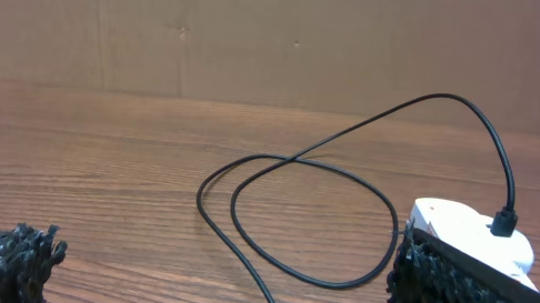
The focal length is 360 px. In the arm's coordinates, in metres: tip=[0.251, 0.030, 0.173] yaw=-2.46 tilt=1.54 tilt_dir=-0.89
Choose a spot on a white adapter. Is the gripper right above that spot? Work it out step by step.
White adapter: at (442, 216)
Where the gripper would land: below the picture
Error right in the picture: about 0.192 m
Error up in the picture: about 0.172 m
Picture right, in the arm's axes = (cos(yaw), sin(yaw)) = (cos(-2.46), sin(-2.46)) = (-0.777, -0.630)
Picture up, in the arm's axes = (-sin(yaw), cos(yaw)) = (0.630, -0.777)
Move = error right * picture right + error up * picture up = 0.192 * (-0.777, -0.630) + 0.172 * (0.630, -0.777) = (-0.041, -0.255) m
Goal = tip + move = (0.251, 0.030) + (-0.041, -0.255) = (0.210, -0.225) m
Length of the move = sqrt((-0.041)^2 + (-0.255)^2) = 0.258 m
Lined up (within 0.02 m)? 0.258 >= 0.02, so no
